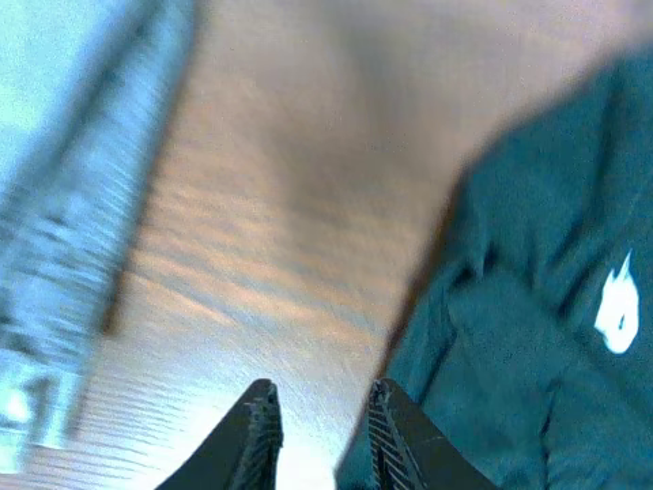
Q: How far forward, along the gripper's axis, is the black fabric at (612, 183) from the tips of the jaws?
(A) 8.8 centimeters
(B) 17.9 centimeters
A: B
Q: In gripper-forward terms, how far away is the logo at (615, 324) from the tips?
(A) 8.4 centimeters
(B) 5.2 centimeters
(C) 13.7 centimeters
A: C
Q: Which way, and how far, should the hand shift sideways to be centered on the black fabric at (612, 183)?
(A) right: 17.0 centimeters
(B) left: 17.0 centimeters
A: A
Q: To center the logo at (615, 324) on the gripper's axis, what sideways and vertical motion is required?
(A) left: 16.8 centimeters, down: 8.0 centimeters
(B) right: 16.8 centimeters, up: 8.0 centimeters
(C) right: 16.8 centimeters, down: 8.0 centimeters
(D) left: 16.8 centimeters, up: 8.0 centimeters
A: C
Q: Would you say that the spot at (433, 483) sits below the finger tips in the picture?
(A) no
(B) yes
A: B
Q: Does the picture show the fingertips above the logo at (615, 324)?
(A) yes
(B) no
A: B
